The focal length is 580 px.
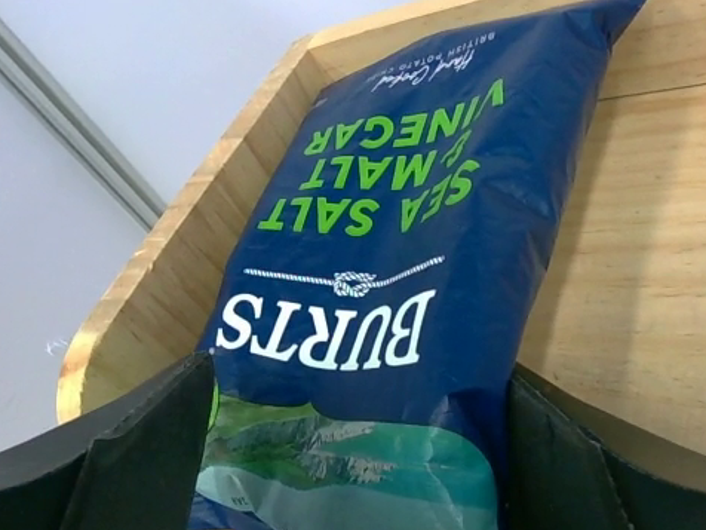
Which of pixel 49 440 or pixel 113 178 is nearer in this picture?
pixel 49 440

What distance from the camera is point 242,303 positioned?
0.169m

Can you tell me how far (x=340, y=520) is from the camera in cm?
11.7

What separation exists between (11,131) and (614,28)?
58.2 centimetres

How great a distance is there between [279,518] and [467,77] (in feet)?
0.455

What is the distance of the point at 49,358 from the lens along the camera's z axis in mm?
603

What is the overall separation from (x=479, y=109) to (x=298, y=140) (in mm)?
79

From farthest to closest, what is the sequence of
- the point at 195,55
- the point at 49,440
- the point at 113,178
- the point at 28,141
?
the point at 113,178 > the point at 28,141 > the point at 195,55 > the point at 49,440

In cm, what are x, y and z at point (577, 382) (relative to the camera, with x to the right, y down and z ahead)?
(6.1, 3.2, 15.6)

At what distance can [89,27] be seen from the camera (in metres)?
0.512

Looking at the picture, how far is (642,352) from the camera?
0.500 ft

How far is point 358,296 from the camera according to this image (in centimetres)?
14.8

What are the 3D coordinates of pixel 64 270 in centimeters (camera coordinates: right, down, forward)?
(-31.0, 0.7, 62.0)

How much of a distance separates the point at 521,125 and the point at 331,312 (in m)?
0.070

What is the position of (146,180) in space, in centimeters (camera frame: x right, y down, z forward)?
(-23.8, -9.6, 66.9)

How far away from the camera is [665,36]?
19.9 cm

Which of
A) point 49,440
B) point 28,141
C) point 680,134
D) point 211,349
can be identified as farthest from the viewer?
point 28,141

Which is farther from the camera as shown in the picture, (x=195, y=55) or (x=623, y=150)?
(x=195, y=55)

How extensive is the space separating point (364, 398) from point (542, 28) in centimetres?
12.4

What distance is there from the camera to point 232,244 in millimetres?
219

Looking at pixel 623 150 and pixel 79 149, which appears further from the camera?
pixel 79 149

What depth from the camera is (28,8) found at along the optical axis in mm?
520

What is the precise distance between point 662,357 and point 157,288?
15.4 cm
